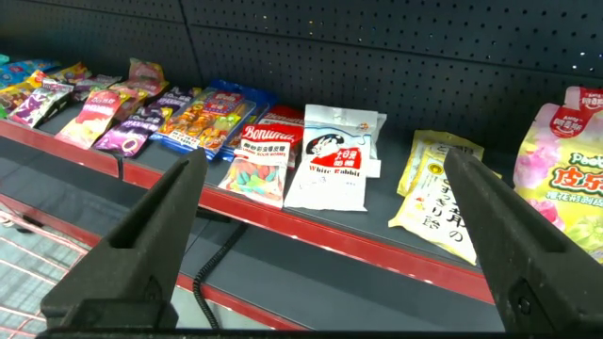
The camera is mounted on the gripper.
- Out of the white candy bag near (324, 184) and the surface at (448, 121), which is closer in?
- the white candy bag near (324, 184)
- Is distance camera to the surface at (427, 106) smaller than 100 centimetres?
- yes
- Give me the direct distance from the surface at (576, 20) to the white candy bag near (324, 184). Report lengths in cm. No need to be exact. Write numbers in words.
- forty-four centimetres
